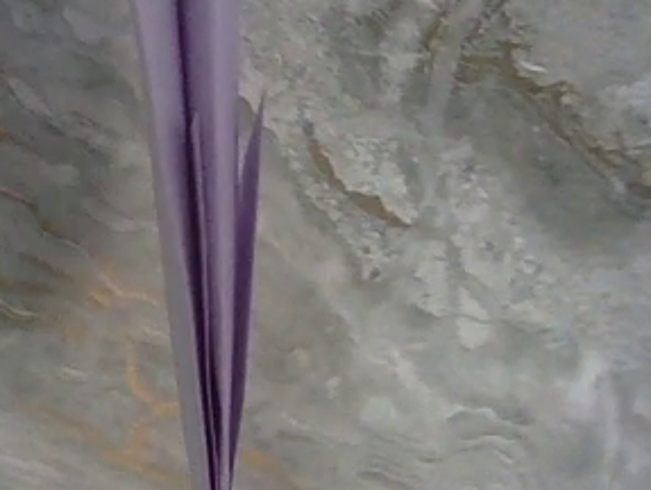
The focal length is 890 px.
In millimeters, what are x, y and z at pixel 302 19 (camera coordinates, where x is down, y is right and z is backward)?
(-57, -6, -229)

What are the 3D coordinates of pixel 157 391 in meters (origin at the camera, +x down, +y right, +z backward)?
(0.034, -0.039, -0.204)

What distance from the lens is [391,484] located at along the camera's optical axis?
236mm

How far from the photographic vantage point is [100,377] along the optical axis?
19.7 cm

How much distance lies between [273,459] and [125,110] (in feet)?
0.303

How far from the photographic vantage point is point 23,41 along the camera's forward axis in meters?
0.192

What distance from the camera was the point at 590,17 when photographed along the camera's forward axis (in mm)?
280

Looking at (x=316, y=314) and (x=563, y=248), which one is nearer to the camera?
(x=316, y=314)

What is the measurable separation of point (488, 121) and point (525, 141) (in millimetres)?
14

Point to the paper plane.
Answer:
(203, 85)

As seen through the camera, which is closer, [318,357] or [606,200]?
[318,357]

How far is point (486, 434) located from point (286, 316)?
2.82 inches

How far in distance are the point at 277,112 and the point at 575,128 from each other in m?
0.099

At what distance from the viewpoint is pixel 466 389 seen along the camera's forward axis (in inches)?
9.84

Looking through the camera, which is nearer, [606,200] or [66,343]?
[66,343]

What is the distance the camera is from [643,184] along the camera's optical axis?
0.945 ft

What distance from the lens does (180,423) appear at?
206 mm

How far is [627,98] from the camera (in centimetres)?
28.6
